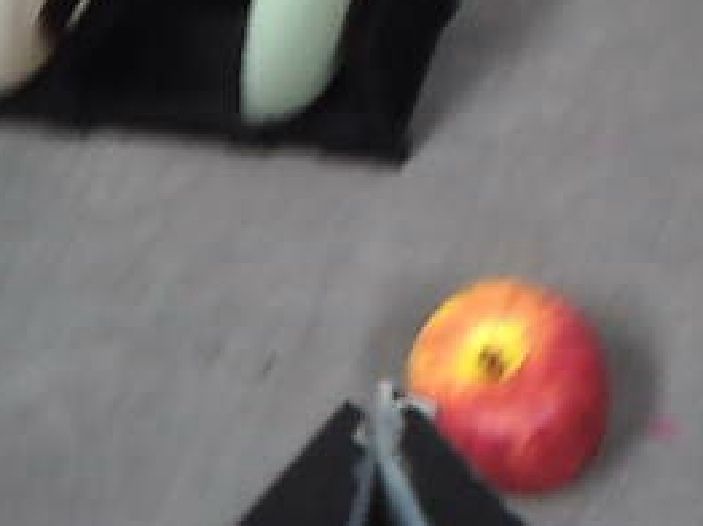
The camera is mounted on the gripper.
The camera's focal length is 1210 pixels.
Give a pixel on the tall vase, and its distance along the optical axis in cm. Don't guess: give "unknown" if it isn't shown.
unknown
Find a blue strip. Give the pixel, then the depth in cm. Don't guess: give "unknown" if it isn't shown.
unknown
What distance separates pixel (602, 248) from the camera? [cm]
51cm.
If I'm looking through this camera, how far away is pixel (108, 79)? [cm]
61cm.
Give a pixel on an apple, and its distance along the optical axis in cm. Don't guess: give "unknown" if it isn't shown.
(513, 379), 41cm
